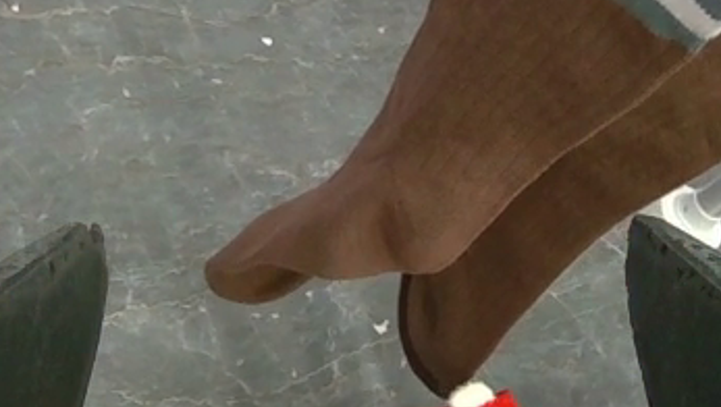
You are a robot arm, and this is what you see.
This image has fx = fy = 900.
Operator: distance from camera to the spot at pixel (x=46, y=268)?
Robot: 122 mm
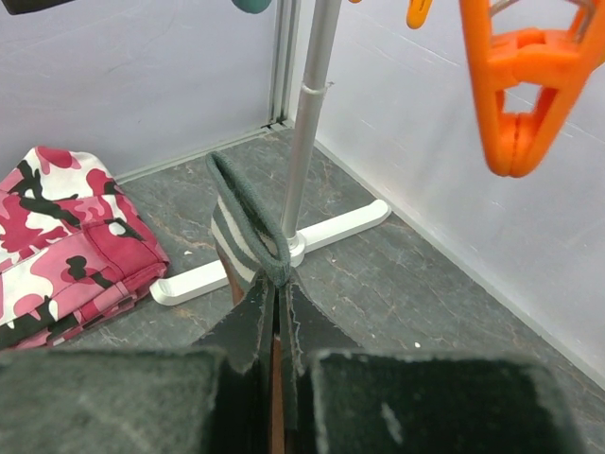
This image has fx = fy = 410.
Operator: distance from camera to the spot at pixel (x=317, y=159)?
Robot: 750 mm
